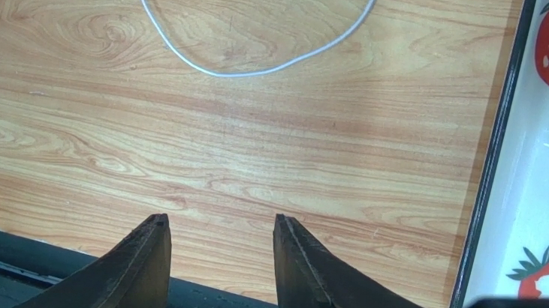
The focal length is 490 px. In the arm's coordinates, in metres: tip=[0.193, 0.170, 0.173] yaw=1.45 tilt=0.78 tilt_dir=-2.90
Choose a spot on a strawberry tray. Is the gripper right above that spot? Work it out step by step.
Strawberry tray: at (525, 217)
Going straight down, the gripper lands at: (309, 158)
Offset right in the image ≈ 0.118 m
Offset up in the image ≈ -0.027 m
Image right, in the arm's axes = (cos(yaw), sin(yaw)) = (cos(1.45), sin(1.45)) = (0.121, 0.993)
Image up, in the arm's axes = (-sin(yaw), cos(yaw)) = (-0.993, 0.121)
Move = offset right · image right + offset up · image up = 0.118 · (0.121, 0.993) + (-0.027) · (-0.993, 0.121) = (0.041, 0.114) m
Target = tip + move = (0.193, 0.170) + (0.041, 0.114) = (0.234, 0.284) m
Distance to move = √(0.041² + 0.114²) = 0.121 m
Lined up (within 0.02 m)? 0.121 ≥ 0.02, so no
